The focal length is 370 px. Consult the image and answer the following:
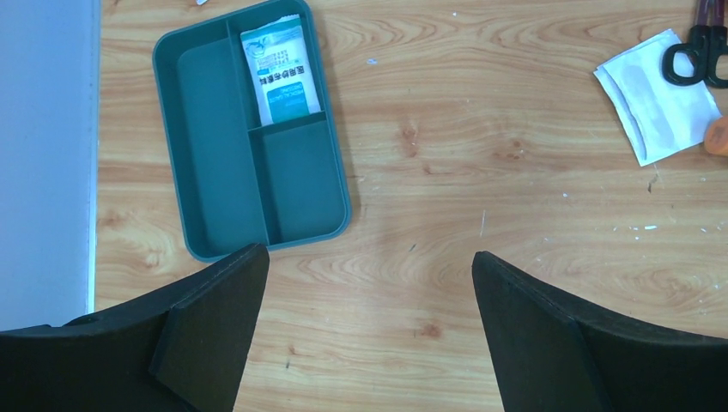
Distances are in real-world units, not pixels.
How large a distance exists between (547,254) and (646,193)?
0.09m

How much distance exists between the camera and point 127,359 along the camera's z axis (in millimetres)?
65

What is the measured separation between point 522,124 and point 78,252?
0.46 m

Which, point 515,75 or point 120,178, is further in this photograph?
point 120,178

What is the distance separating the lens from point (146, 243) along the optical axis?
371mm

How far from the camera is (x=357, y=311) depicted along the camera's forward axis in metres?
0.34

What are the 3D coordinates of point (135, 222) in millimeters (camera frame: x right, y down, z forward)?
(-239, 13, 373)

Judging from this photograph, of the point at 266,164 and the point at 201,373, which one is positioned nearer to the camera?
the point at 201,373

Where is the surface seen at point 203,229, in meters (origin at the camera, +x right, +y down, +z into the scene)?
(-0.161, 0.019, 0.356)

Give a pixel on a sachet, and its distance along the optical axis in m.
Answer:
(279,69), 0.343 m

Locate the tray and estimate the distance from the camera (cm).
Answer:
[206, 154], 35.9 cm

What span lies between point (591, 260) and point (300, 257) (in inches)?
9.86

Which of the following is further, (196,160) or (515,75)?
(196,160)

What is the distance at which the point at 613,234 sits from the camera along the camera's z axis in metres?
0.30

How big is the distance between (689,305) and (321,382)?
0.32 m

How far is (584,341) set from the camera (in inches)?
2.78

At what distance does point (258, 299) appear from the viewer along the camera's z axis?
5.50 inches

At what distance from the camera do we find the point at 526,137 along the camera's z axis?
0.31 meters

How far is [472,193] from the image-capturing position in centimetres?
32.0
